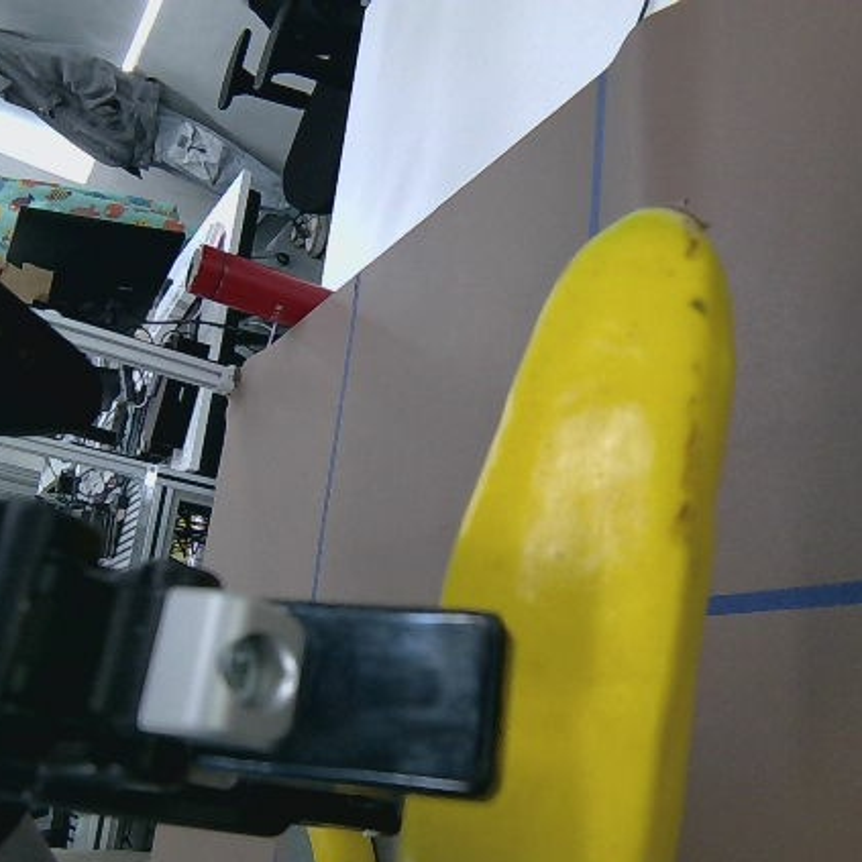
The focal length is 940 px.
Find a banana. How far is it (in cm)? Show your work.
Location: (585, 541)
Edges: (446, 581), (703, 617)
Size in pixels = sqrt((703 - 446)**2 + (617 - 581)**2) = 260 px
Real size ~ 4.2 cm
Depth = focal length * real size / size in pixels = 940 * 4.2 / 260 = 15.2 cm
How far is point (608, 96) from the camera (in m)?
0.669
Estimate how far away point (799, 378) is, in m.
0.464
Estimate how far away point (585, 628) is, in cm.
13.7
